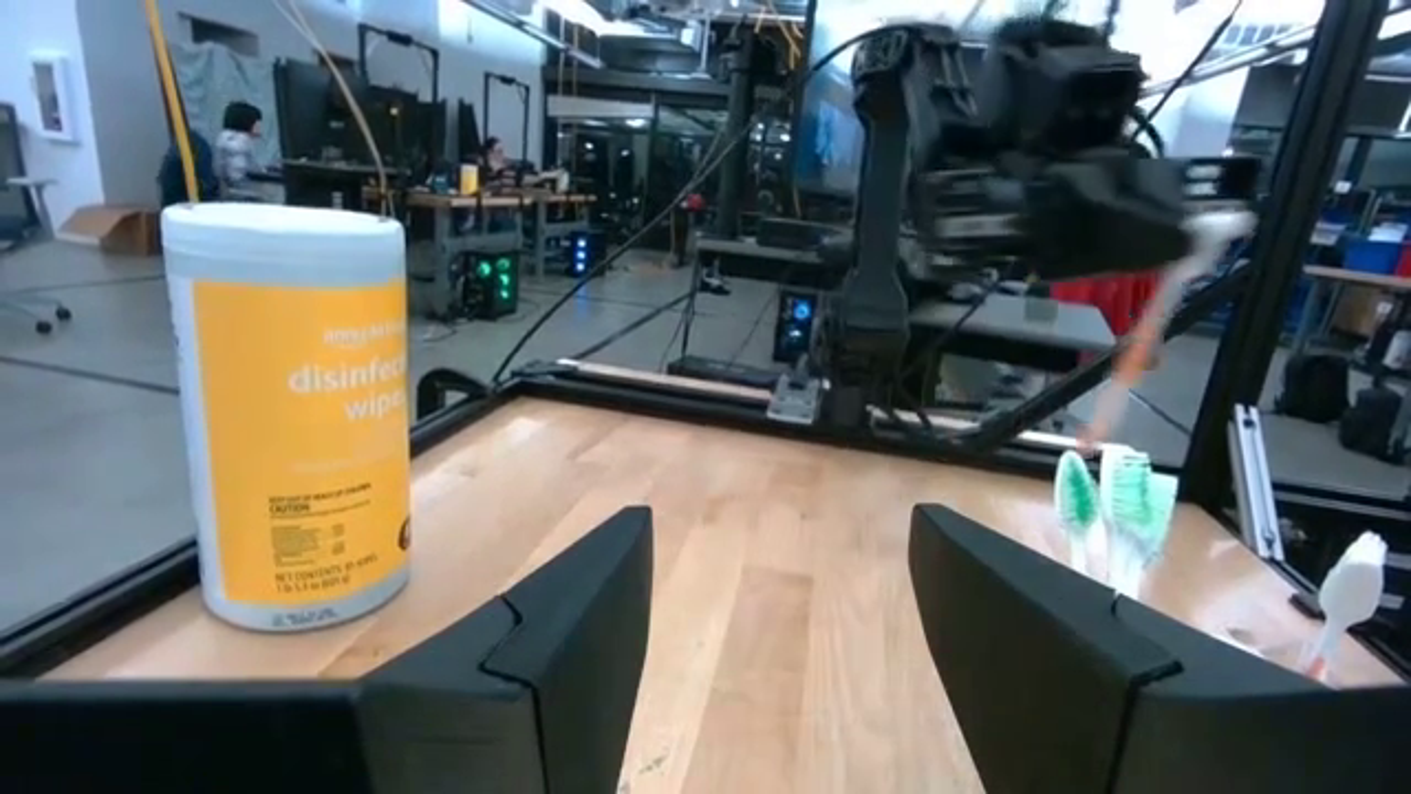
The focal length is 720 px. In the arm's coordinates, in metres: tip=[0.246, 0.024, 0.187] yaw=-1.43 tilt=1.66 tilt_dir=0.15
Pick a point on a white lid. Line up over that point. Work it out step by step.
White lid: at (283, 241)
Spot straight below the gripper: below the picture
Gap right in the picture ≈ -0.206 m
Gap up in the picture ≈ 0.226 m
Picture right, in the arm's axes = (cos(yaw), sin(yaw)) = (cos(-1.43), sin(-1.43)) = (0.140, -0.990)
Picture up, in the arm's axes = (-sin(yaw), cos(yaw)) = (0.990, 0.140)
Move = gap right × picture right + gap up × picture up = -0.206 × (0.140, -0.990) + 0.226 × (0.990, 0.140) = (0.195, 0.236) m
Target = tip + move = (0.246, 0.024) + (0.195, 0.236) = (0.441, 0.260) m
Length of the move = √(0.195² + 0.236²) = 0.306 m
Lined up before moving (within 0.02 m)? 0.306 ≥ 0.02, so no
